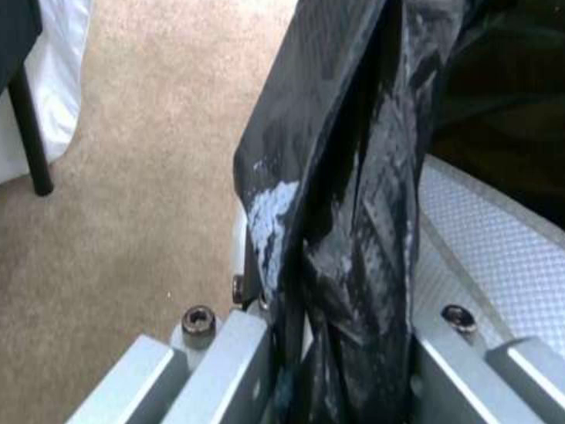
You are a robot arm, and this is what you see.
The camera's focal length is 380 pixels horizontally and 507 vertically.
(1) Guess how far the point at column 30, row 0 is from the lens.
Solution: Its depth is about 405 mm.
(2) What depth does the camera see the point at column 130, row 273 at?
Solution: It's 523 mm away.
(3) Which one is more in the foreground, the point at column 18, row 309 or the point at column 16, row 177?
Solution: Closer: the point at column 18, row 309
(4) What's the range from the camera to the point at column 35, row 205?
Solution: It's roughly 537 mm from the lens.
